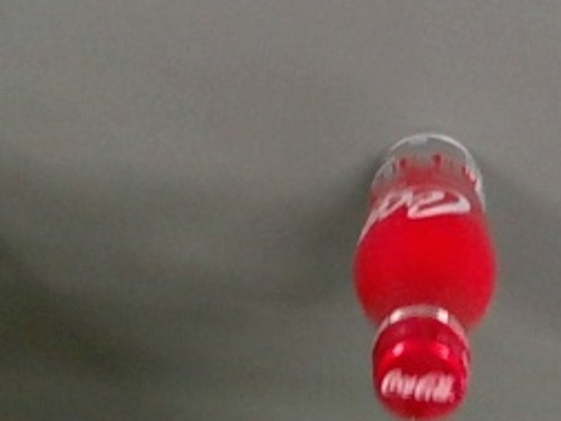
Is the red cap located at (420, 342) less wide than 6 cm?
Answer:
yes
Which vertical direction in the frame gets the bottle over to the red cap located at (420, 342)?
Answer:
down
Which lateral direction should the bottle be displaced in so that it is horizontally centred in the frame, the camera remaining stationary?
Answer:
left
